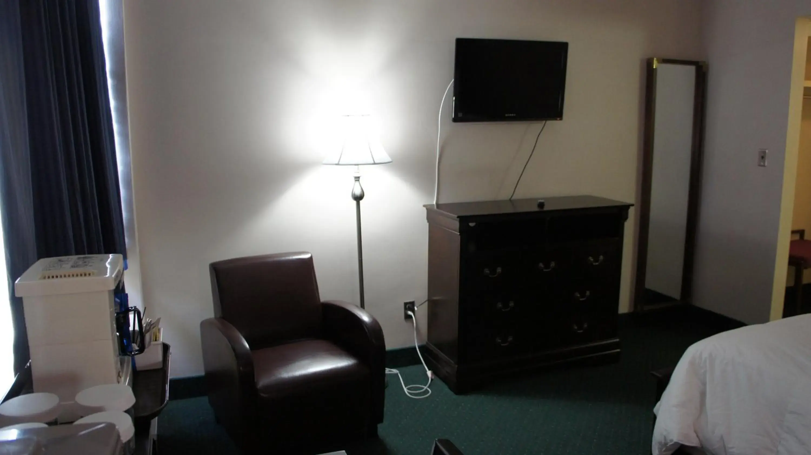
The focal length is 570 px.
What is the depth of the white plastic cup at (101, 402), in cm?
156.2
